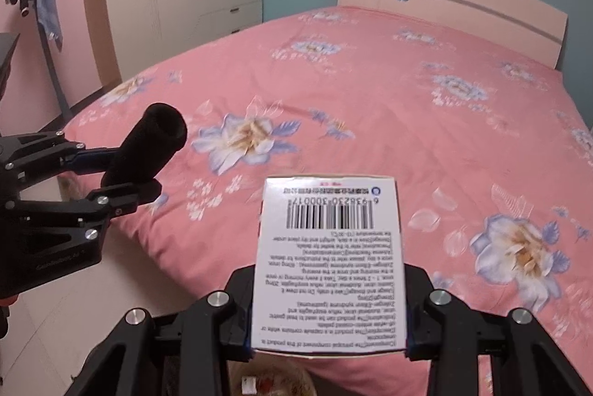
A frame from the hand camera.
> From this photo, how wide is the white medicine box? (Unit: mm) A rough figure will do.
41 mm
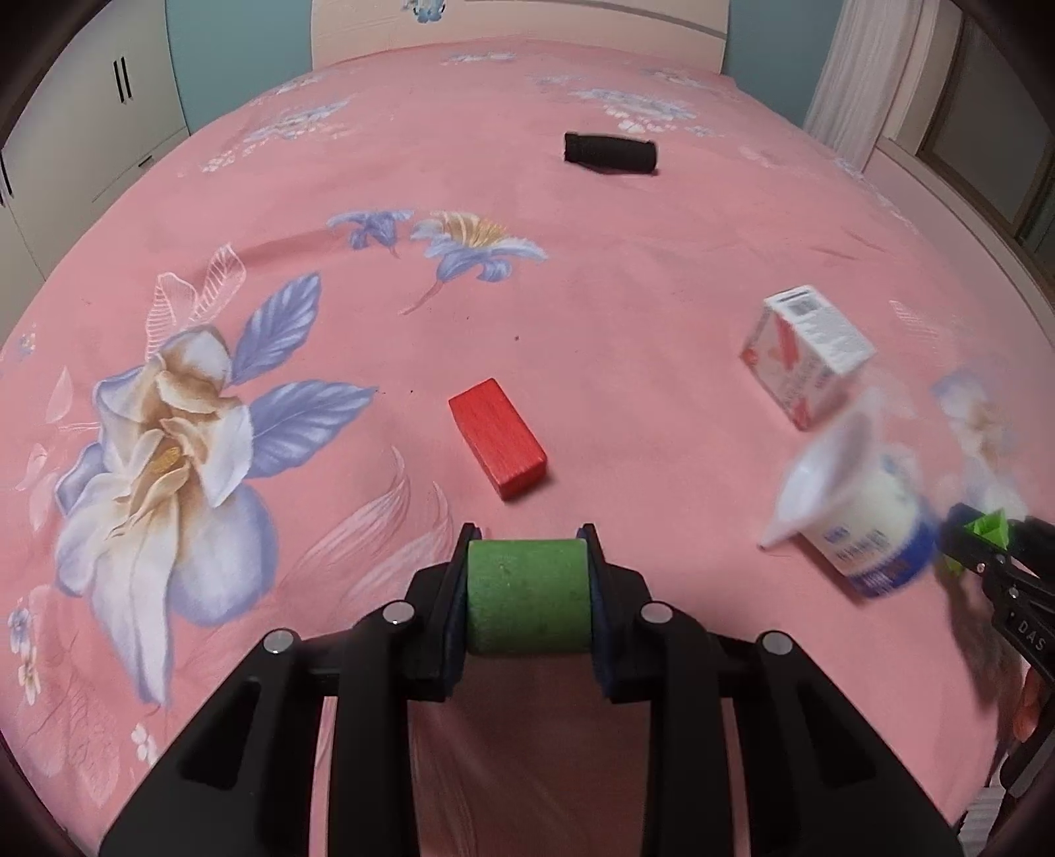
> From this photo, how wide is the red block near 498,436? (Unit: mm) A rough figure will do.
22 mm
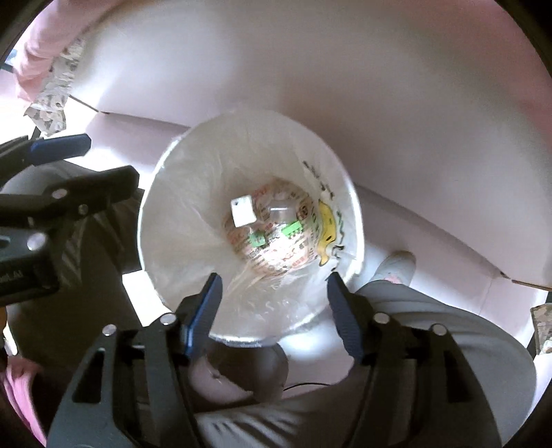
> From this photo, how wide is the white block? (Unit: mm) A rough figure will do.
39 mm
